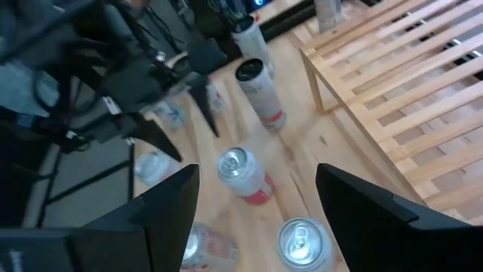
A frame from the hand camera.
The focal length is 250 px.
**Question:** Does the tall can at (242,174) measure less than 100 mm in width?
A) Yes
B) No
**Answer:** A

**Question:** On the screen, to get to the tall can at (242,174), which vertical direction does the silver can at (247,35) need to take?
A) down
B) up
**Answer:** A

